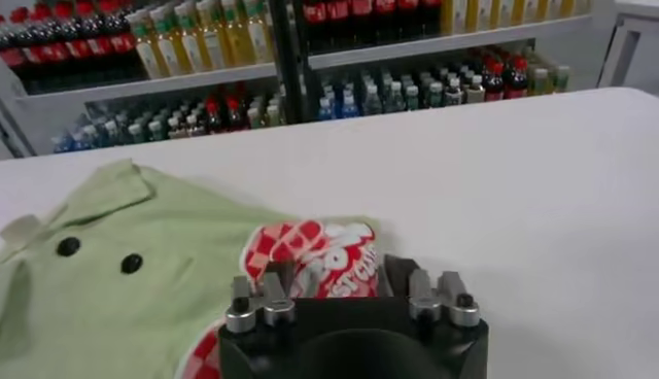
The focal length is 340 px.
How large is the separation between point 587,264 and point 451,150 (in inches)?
6.55

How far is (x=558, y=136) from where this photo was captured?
1.150ft

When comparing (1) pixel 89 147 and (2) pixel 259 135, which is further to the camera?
(1) pixel 89 147

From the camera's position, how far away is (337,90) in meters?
1.258

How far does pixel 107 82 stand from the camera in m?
1.096

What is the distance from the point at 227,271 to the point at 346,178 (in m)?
0.143

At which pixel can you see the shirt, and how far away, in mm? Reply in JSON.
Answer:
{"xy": [124, 257], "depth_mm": 263}

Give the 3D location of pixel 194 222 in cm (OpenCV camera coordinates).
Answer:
(-11.5, 2.4, 28.0)

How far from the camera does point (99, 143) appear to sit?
47.05 inches

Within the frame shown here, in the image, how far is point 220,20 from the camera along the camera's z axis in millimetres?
1046

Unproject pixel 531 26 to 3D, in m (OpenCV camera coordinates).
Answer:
(0.592, -0.498, 1.008)

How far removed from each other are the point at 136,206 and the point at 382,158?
239 millimetres

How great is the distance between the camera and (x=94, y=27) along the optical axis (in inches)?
40.37

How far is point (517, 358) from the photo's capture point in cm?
17.5

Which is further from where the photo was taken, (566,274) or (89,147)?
(89,147)

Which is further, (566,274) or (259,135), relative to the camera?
(259,135)

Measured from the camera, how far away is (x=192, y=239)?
0.267 metres

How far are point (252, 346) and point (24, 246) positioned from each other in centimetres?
27.4
